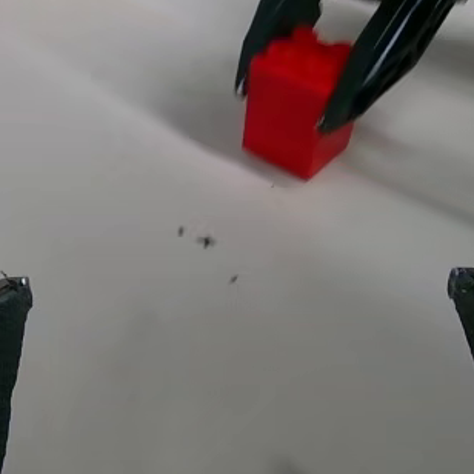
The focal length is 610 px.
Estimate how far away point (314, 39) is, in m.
0.21
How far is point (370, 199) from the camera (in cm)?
21.7
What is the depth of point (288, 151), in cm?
21.7
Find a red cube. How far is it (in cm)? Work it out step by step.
Position in the image: (296, 122)
Opposite edges: (294, 175), (306, 28)
Apparent size = √((306 − 294)² + (175 − 28)²) = 147 px
True size ≈ 5.1 cm
Depth = focal length × true size / apparent size = 610 × 5.1 / 147 = 21.2 cm
